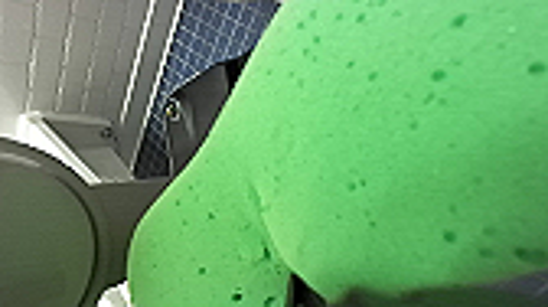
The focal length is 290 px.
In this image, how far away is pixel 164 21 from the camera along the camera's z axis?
3.496ft

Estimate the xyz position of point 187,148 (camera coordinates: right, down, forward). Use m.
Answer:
(-0.190, -0.018, 0.687)

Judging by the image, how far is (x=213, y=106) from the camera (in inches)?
24.79

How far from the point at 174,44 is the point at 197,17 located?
0.463 ft

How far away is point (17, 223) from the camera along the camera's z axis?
0.14 metres

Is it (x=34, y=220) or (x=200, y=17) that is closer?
(x=34, y=220)

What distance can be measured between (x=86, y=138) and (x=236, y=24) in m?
0.71

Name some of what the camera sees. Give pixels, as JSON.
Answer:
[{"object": "sponge", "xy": [383, 148]}]

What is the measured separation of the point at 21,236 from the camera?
0.14 m

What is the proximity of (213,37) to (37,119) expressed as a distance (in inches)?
26.25

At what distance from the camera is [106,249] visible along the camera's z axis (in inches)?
6.57

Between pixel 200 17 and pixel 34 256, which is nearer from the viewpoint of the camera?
pixel 34 256

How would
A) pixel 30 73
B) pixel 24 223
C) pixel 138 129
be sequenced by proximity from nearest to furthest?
1. pixel 24 223
2. pixel 30 73
3. pixel 138 129

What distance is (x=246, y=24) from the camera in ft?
2.88

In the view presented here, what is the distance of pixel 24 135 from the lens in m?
0.96

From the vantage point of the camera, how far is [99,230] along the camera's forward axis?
0.537 feet

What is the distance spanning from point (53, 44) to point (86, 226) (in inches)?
42.58

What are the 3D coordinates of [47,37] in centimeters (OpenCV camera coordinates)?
(-71.6, -38.7, 92.4)
